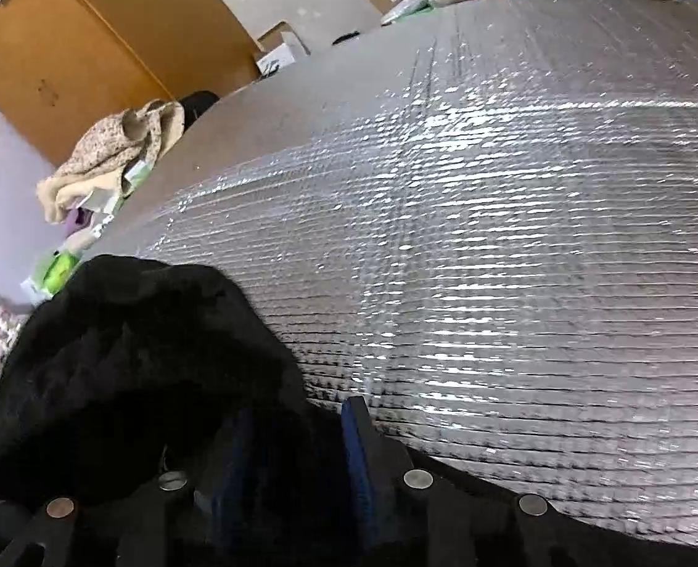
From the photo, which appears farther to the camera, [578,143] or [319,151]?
[319,151]

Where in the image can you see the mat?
(548, 254)

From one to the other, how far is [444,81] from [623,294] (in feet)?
0.691

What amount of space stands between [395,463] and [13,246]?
66.22 inches

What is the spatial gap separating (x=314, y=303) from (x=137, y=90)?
1.107m

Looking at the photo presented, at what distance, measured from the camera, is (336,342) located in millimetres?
153

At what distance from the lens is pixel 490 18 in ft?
1.023

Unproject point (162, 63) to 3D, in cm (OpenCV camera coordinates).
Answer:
(-52.1, -66.7, 89.0)

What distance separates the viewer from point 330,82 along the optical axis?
0.353 metres

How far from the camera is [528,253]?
0.138 meters

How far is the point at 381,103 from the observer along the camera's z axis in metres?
0.269

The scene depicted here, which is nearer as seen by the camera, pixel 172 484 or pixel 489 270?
pixel 172 484

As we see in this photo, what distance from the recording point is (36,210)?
1.177 m

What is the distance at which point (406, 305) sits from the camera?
14.9 centimetres

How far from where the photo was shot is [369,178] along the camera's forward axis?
214mm

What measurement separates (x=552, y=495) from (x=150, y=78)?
1.185m

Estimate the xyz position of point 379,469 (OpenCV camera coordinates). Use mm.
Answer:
(8, 41, 77)

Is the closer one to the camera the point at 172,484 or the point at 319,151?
the point at 172,484
